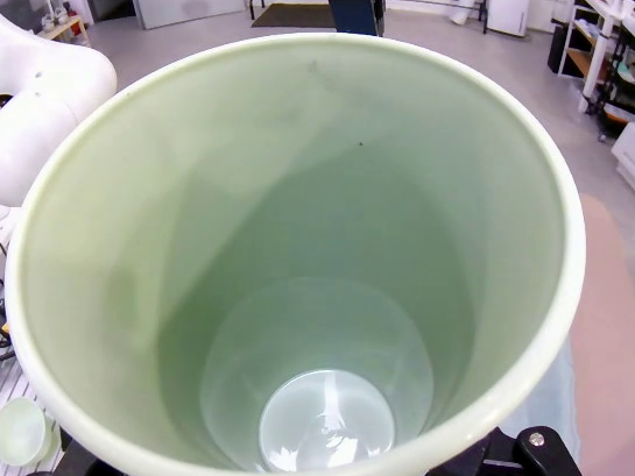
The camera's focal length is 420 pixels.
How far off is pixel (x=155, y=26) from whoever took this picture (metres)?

3.531 m

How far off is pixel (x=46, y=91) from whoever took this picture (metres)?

0.408 m

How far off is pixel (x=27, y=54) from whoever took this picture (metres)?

0.400 m

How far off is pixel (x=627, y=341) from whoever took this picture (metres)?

0.413 m

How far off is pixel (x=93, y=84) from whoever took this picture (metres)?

0.469 m

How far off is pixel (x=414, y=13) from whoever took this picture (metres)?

3.294 m

